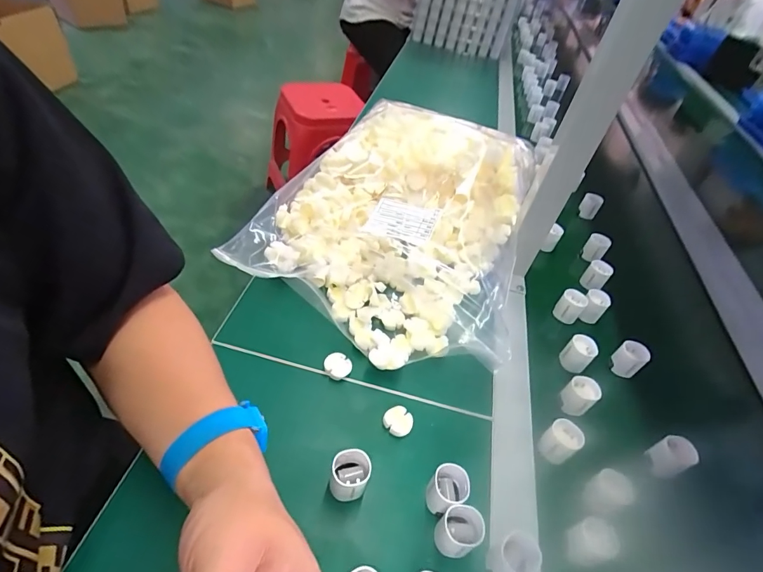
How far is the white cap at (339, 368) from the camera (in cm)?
42.4
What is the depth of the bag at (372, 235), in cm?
53.5
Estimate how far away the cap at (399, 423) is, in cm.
39.2
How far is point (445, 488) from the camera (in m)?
0.329
